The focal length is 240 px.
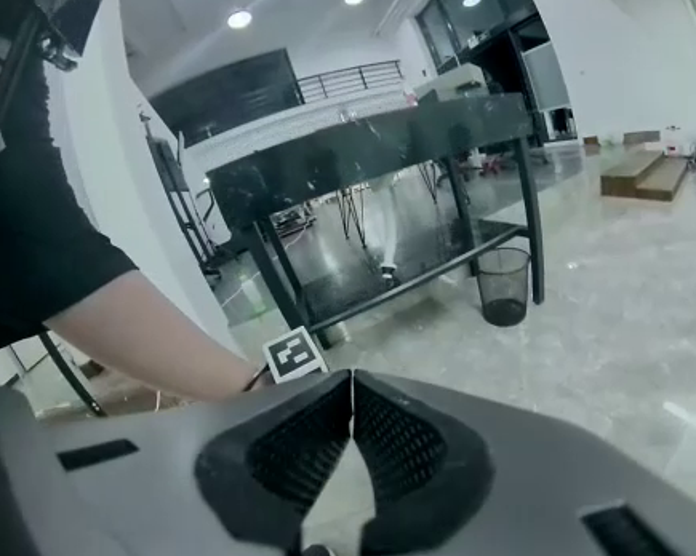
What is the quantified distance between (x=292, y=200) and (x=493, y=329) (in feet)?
2.922

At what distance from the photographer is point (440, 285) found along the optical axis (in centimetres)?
124.9

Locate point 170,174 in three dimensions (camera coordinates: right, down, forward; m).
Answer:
(-1.854, -1.017, 2.042)

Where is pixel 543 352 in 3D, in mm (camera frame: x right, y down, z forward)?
(671, 277, 690)

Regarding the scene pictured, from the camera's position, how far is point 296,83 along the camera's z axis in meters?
4.752

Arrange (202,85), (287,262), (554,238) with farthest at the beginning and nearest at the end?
(202,85) → (554,238) → (287,262)

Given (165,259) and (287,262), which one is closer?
(165,259)

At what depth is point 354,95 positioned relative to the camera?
5.124 m

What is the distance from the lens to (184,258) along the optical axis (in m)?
0.909

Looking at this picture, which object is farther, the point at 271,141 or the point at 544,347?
the point at 271,141

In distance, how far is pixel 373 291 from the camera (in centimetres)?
79.3

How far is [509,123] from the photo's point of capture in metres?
0.572

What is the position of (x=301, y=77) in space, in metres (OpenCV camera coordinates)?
(-1.194, -4.863, 4.680)

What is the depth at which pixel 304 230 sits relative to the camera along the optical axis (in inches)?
121.90

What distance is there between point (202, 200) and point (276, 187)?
10.327ft

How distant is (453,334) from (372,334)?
0.375 m

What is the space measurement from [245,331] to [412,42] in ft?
25.184

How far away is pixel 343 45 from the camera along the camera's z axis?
14.934 ft

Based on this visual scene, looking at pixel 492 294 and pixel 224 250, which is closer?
pixel 492 294

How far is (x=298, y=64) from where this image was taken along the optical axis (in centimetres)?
453.3

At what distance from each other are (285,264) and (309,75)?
6146mm

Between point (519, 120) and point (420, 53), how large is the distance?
683.8 cm

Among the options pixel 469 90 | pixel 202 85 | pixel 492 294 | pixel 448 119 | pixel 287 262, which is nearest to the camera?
pixel 448 119
